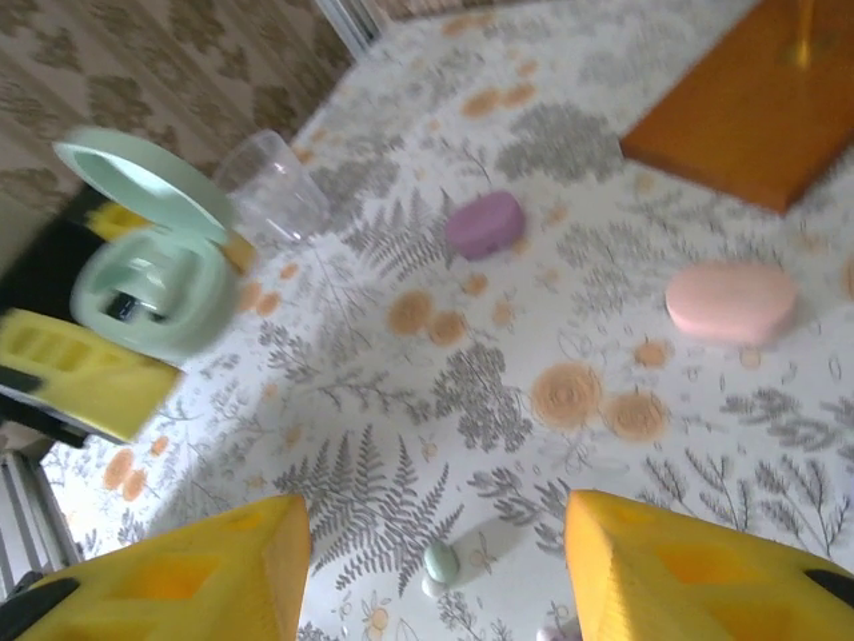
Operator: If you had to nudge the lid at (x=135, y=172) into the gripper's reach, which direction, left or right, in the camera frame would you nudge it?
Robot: Right
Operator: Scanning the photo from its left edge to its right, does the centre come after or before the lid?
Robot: After
